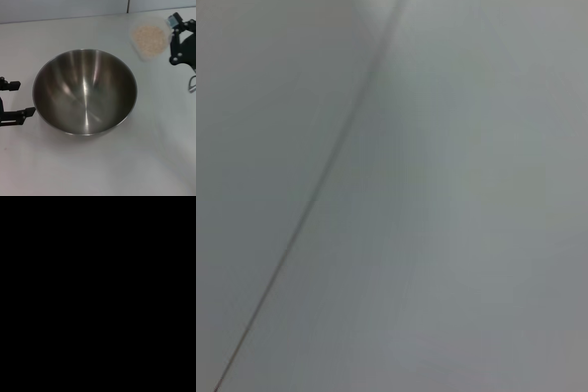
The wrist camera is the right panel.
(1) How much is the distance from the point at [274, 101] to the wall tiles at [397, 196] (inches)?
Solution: approximately 9.0 inches
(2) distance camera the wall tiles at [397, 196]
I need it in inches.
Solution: approximately 23.7 inches
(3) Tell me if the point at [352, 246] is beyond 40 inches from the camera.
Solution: no
